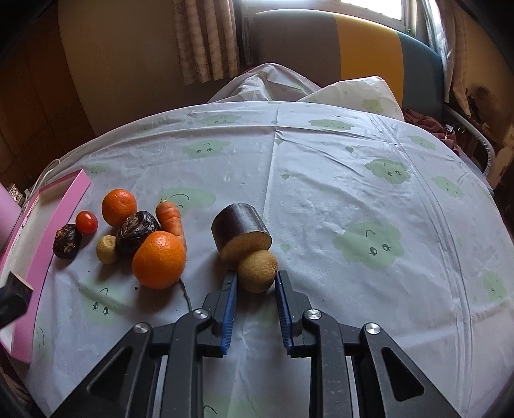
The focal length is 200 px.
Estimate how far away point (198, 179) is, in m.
0.202
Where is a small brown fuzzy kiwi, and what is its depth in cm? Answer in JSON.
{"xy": [258, 270], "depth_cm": 11.1}
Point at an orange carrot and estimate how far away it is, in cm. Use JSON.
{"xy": [171, 219], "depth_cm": 15.1}
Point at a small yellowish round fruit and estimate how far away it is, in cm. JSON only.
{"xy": [107, 248], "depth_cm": 12.9}
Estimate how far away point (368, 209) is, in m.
0.158
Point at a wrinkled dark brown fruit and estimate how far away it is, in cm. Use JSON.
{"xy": [136, 231], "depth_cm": 13.8}
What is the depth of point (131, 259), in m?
0.145
